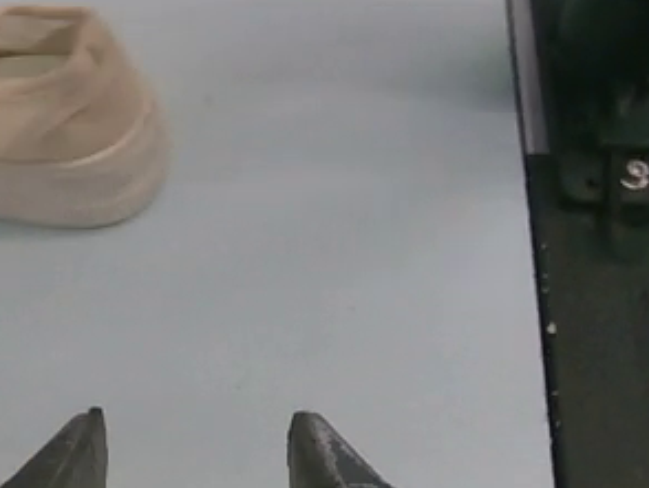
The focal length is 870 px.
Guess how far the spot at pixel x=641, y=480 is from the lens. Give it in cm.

37.3

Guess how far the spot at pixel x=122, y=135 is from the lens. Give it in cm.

38.7

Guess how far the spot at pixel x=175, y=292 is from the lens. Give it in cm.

39.9

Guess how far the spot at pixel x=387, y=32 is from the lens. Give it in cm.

49.5

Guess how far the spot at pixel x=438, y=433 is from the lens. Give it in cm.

37.7

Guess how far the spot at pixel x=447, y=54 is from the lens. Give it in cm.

49.0

